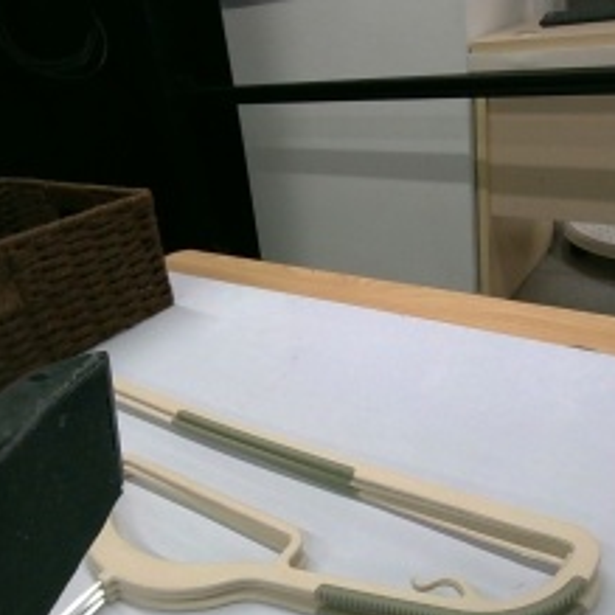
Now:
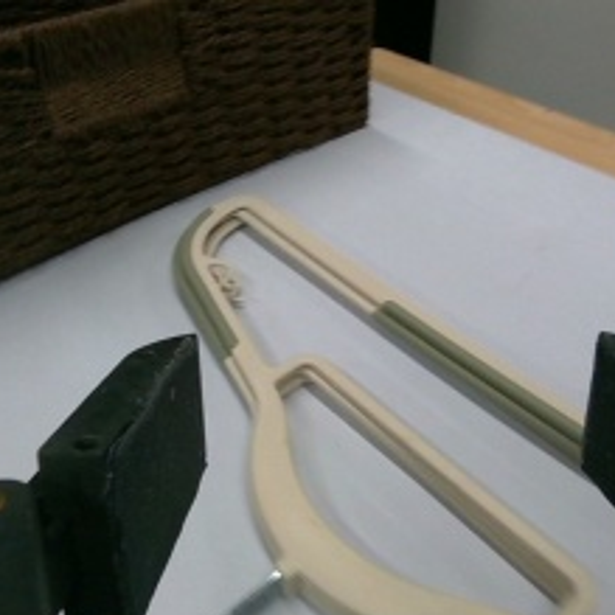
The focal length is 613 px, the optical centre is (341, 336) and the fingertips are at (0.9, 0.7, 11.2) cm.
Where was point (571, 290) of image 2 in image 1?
[312, 379]
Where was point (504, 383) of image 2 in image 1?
[258, 441]
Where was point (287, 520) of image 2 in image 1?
[106, 551]
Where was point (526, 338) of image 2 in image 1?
[280, 414]
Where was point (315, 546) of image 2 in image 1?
[124, 559]
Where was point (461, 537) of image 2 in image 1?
[225, 534]
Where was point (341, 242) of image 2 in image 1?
[151, 383]
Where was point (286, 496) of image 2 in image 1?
[107, 540]
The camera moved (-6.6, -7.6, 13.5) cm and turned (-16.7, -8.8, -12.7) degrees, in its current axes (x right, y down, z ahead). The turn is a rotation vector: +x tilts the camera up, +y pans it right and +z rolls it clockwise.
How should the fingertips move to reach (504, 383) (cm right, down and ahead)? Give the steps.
Match in image 1: (258, 441)
Lens distortion: small
With the camera's turn undone = (258, 441) rotated by (16.7, 8.8, 12.7) degrees = (352, 252)
Disparity in x = 352 - 504 = -152 px
Pixels from centre = 352 - 341 = 11 px
Depth = (focal length * move right - pixels from centre * move ahead) / disparity = (613 * (-6.6) - 11 * 13.5) / (-152) = (-4045.8 - 148.5) / (-152) = -4194.3 / (-152) = 27.6 cm
Right of the camera = (x - centre x) * depth / focal length = (504 - 341) * 27.6 / 613 = 7.3 cm
Down from the camera = (y - centre y) * depth / focal length = (383 - 336) * 27.6 / 613 = 2.1 cm
From the fingertips = (right, down, depth) - fingertips = (7.3, 2.1, 27.6) - (0.9, 0.7, 11.2) = (6.4, 1.4, 16.4) cm
Between the fingers? no
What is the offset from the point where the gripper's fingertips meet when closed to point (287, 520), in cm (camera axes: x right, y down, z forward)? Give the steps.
Match in image 1: (106, 551)
Lens distortion: small
With the camera's turn undone = (106, 551) rotated by (16.7, 8.8, 12.7) degrees = (198, 319)
Disparity in y = 319 - 520 = -201 px
Pixels from centre = 319 - 336 = -17 px
Depth = (focal length * move down - pixels from centre * move ahead) / disparity = (613 * (-7.6) - (-17) * 13.5) / (-201) = (-4658.8 - (-229.5)) / (-201) = -4429.3 / (-201) = 22.0 cm
Right of the camera = (x - centre x) * depth / focal length = (287 - 341) * 22.0 / 613 = -1.9 cm
Down from the camera = (y - centre y) * depth / focal length = (520 - 336) * 22.0 / 613 = 6.6 cm
From the fingertips = (right, down, depth) - fingertips = (-1.9, 6.6, 22.0) - (0.9, 0.7, 11.2) = (-2.8, 5.9, 10.8) cm
Between the fingers? no
